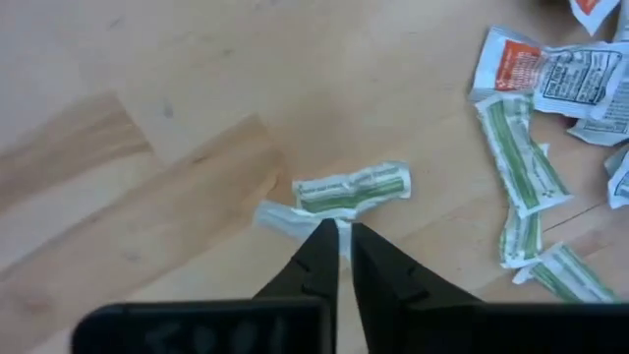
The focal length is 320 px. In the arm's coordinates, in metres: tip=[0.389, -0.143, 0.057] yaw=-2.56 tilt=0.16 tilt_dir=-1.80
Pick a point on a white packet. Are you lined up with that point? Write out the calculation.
White packet: at (339, 196)
Going straight down, the gripper lands at: (329, 201)
Gap right in the image ≈ 0.005 m
Gap up in the image ≈ 0.002 m
Image right, in the arm's axes = (cos(yaw), sin(yaw)) = (cos(-2.56), sin(-2.56)) = (-0.836, -0.549)
Image up, in the arm's axes = (-sin(yaw), cos(yaw)) = (0.549, -0.836)
Move = gap right × image right + gap up × image up = 0.005 × (-0.836, -0.549) + 0.002 × (0.549, -0.836) = (-0.003, -0.004) m
New position = tip + move = (0.389, -0.143) + (-0.003, -0.004) = (0.386, -0.147) m
Length of the move = √((-0.003)² + (-0.004)²) = 0.005 m
Lined up (within 0.02 m)? 0.005 < 0.02, so yes
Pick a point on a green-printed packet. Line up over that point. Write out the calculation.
Green-printed packet: at (536, 188)
Going straight down, the gripper lands at: (329, 201)
Gap right in the image ≈ 0.099 m
Gap up in the image ≈ 0.005 m
Image right, in the arm's axes = (cos(yaw), sin(yaw)) = (cos(-2.56), sin(-2.56)) = (-0.836, -0.549)
Image up, in the arm's axes = (-sin(yaw), cos(yaw)) = (0.549, -0.836)
Move = gap right × image right + gap up × image up = 0.099 × (-0.836, -0.549) + 0.005 × (0.549, -0.836) = (-0.080, -0.059) m
New position = tip + move = (0.389, -0.143) + (-0.080, -0.059) = (0.309, -0.202) m
Length of the move = √((-0.080)² + (-0.059)²) = 0.099 m
Lined up before moving (within 0.02 m)? 0.099 ≥ 0.02, so no
